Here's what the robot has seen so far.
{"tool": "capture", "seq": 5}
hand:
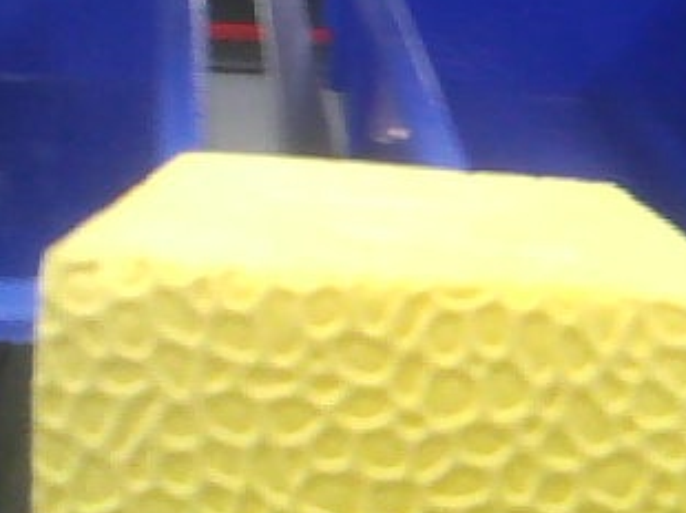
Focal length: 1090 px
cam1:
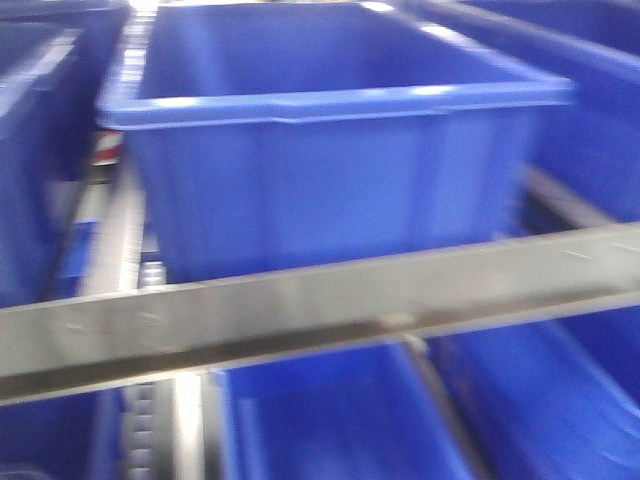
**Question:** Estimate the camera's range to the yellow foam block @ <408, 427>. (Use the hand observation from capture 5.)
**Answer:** Roughly 8.2 cm

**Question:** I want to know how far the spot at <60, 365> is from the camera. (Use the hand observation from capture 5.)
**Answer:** Roughly 8.0 cm

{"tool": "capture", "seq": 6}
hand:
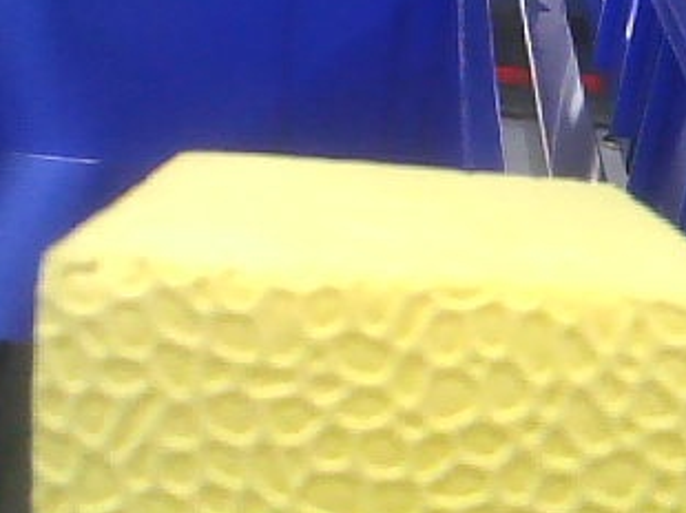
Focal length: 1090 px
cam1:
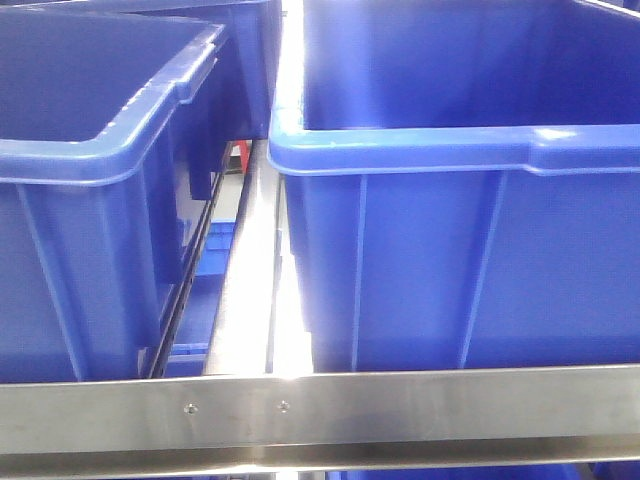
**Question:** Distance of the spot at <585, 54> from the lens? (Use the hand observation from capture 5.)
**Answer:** Roughly 85.9 cm

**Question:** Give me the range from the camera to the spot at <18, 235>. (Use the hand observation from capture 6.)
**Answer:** Roughly 64.5 cm

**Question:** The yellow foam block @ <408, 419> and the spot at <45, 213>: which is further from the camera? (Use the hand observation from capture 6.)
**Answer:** The spot at <45, 213>

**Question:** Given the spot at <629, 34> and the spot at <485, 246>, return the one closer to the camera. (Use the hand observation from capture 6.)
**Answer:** The spot at <485, 246>

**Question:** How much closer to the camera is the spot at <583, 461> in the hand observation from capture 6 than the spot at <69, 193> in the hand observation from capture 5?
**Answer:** 63.1 cm

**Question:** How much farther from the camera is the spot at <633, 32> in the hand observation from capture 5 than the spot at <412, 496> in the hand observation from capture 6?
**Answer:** 76.6 cm

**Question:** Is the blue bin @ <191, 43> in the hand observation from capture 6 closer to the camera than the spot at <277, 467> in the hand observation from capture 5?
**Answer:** Nope

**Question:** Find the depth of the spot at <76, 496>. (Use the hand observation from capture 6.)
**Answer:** Roughly 8.7 cm

